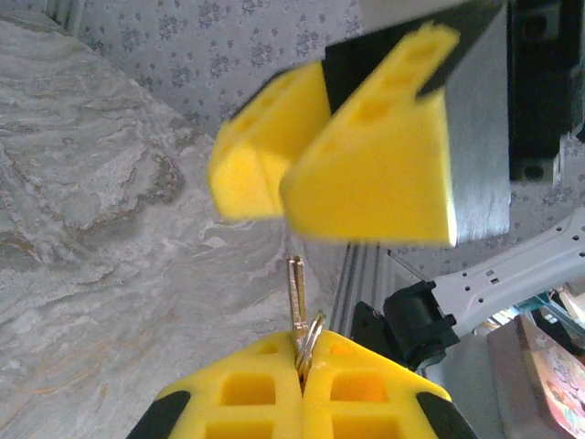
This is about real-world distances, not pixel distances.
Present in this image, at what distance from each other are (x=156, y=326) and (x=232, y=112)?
1.483 ft

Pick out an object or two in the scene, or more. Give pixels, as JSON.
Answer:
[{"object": "small metal key", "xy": [297, 291]}]

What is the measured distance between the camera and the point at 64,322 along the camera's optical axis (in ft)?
1.061

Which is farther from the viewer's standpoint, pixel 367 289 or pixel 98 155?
pixel 367 289

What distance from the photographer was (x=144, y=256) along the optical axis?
0.420 m

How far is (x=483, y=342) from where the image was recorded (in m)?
0.729

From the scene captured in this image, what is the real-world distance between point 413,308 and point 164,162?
41.2cm

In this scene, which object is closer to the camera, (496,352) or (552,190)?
(552,190)

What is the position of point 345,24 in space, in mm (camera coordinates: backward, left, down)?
(-572, -88, -314)

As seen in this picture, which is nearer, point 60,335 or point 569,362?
point 60,335

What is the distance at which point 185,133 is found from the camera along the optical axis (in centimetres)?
63.7

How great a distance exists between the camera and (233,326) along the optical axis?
0.426 meters

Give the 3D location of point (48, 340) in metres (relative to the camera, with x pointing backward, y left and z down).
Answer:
(-0.307, 0.209, 0.105)

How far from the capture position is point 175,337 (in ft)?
1.231

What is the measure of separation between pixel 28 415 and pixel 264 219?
1.297 feet

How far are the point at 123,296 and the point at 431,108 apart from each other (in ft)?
1.256

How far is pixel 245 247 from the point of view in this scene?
53.1 centimetres

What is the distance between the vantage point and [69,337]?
318 mm
